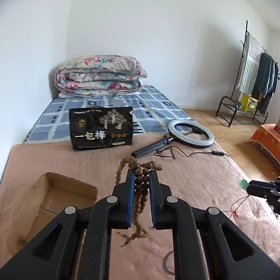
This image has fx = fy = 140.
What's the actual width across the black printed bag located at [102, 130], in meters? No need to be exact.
0.15

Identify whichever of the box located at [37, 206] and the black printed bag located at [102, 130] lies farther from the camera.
black printed bag

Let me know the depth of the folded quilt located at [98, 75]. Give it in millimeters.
937

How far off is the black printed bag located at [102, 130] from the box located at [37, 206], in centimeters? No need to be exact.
34

